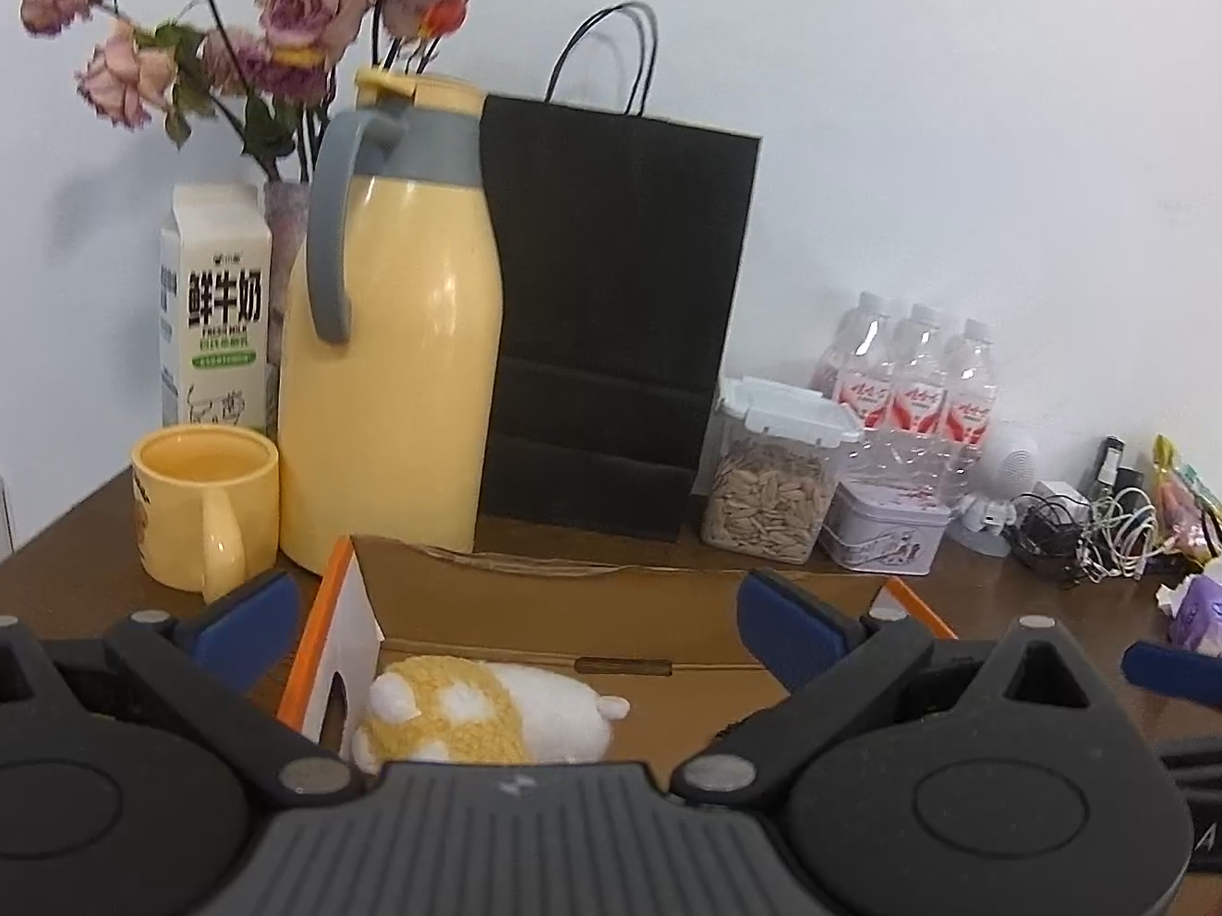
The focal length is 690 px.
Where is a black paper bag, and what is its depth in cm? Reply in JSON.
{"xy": [619, 219], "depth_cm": 49.3}
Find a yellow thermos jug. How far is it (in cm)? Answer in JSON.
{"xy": [393, 310], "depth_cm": 37.3}
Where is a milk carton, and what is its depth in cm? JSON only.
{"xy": [213, 235], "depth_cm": 44.6}
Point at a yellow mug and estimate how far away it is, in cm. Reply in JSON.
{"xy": [229, 531], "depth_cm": 33.9}
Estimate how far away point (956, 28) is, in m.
0.510
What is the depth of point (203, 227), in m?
0.445
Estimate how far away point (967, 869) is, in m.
0.039
